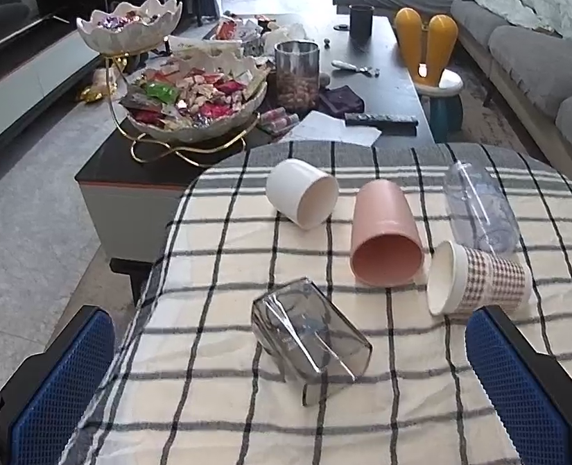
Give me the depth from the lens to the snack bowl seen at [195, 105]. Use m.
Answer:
0.752 m
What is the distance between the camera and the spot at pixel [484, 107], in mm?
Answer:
1805 mm
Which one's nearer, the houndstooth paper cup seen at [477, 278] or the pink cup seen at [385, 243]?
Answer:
the houndstooth paper cup
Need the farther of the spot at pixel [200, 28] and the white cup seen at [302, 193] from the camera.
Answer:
the spot at pixel [200, 28]
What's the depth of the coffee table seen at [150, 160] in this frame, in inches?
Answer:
30.7 in
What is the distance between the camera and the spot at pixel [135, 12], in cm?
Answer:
71.6 cm
